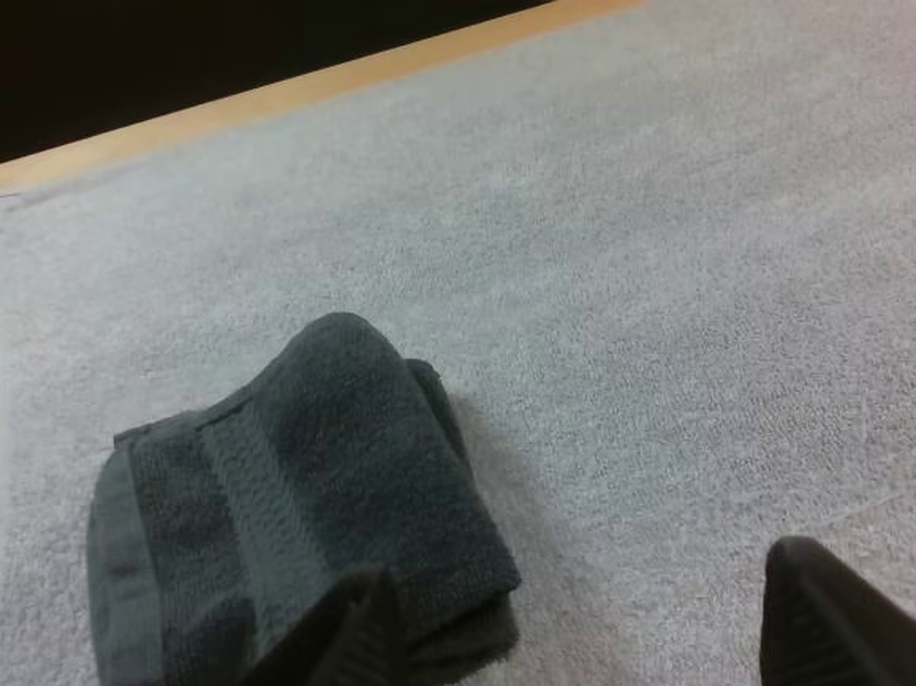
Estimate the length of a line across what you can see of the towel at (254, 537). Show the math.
Real span: about 13.5 cm
Edge pixels: (89, 586), (471, 475)
Apparent span = sqrt((471 - 89)^2 + (586 - 475)^2) = 398 px
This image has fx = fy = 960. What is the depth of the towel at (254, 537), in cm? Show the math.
Distance from the camera = focal length * real span / apparent span = 960 * 13.5 / 398 = 32.6 cm
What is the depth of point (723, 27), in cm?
55.5
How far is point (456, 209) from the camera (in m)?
0.475
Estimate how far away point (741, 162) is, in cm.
46.6
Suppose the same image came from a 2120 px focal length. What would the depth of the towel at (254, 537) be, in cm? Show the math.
Distance from the camera = focal length * real span / apparent span = 2120 * 13.5 / 398 = 71.9 cm
